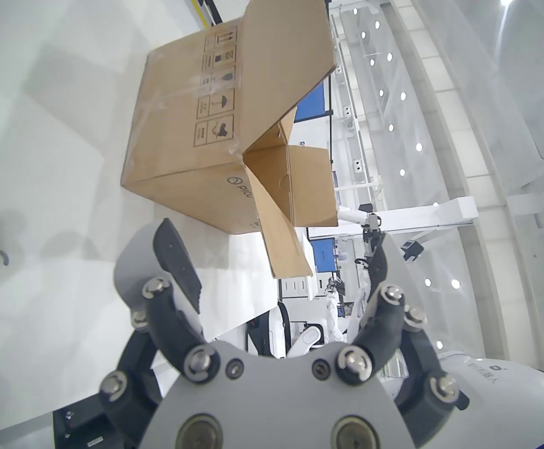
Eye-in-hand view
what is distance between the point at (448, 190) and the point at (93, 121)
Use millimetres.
I get 6098 millimetres.
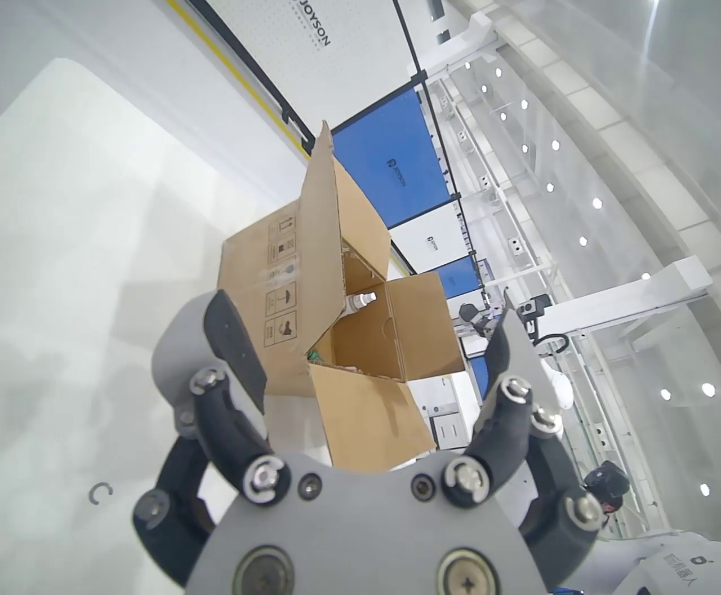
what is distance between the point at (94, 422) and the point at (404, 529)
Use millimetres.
I get 325 millimetres.
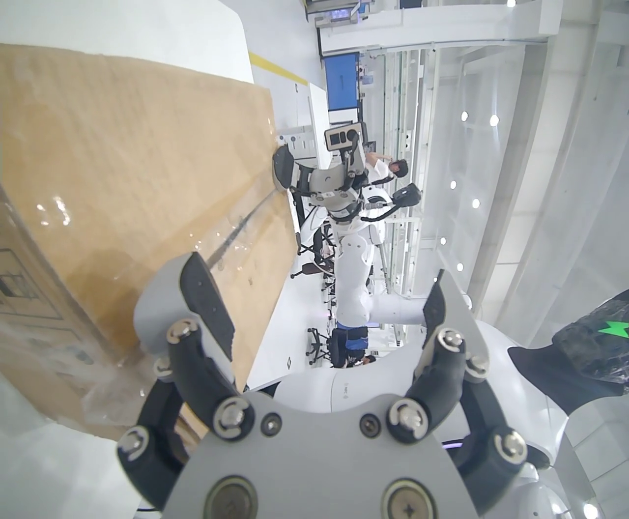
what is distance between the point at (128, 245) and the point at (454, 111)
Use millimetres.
I get 7211 millimetres.
